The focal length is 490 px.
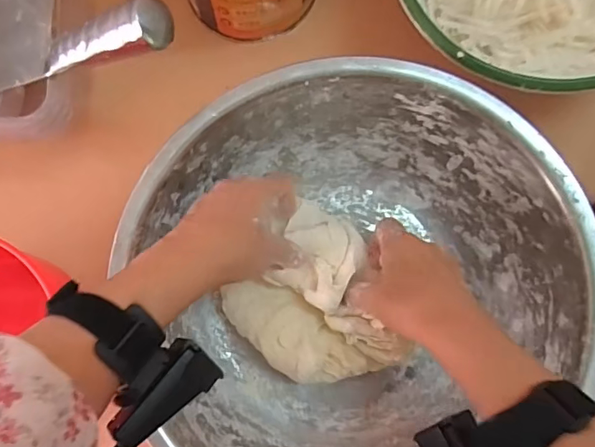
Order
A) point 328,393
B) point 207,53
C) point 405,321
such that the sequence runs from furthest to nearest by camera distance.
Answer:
point 207,53
point 328,393
point 405,321

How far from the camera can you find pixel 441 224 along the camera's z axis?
45.2 cm

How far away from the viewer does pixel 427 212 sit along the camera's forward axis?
45.4cm

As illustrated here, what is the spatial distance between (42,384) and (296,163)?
0.30 metres

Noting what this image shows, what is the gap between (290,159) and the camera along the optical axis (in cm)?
44.4

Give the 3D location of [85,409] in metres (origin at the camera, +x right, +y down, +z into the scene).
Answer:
(-0.103, 0.090, 0.219)

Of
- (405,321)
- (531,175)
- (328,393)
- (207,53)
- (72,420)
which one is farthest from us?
(207,53)

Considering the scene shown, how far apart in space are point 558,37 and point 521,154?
0.11 meters

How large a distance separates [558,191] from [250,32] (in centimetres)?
29.2

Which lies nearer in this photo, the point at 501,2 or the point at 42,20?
the point at 42,20

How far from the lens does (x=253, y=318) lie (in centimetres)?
39.9

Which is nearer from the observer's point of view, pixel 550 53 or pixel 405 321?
pixel 405 321

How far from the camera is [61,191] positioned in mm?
469

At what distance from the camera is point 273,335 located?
0.40 m

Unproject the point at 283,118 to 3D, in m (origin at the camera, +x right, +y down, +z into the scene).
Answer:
(-0.013, -0.083, 0.398)

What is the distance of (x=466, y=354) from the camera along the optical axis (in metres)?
0.30

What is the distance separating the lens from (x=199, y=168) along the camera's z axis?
38.9 cm

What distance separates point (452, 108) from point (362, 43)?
16.7cm

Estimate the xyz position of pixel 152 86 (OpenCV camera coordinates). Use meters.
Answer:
(-0.147, -0.136, 0.484)

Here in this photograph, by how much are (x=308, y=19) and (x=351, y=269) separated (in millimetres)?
252

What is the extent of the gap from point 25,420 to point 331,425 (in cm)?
29.2

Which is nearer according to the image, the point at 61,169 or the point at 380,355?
the point at 380,355

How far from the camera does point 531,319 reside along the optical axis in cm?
40.0
